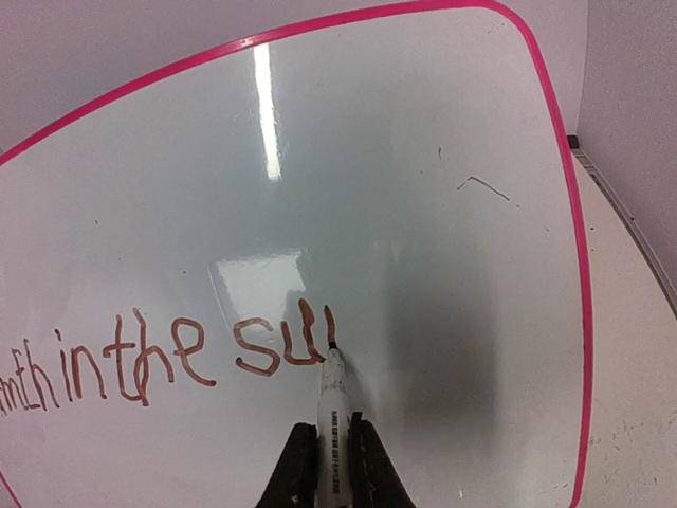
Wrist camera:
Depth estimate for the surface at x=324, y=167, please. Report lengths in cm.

The depth of the surface at x=324, y=167 is 13.9 cm.

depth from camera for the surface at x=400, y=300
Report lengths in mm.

In this image, the depth of the surface at x=400, y=300 is roughly 143 mm.

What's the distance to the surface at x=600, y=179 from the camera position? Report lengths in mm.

Seen from the camera, the surface at x=600, y=179 lies at a depth of 408 mm.

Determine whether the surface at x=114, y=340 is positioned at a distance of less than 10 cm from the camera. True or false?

False.

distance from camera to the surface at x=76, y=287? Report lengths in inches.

The surface at x=76, y=287 is at a depth of 6.0 in.

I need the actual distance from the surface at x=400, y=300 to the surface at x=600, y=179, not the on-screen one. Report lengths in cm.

distance from the surface at x=400, y=300 to the surface at x=600, y=179 is roughly 45.7 cm

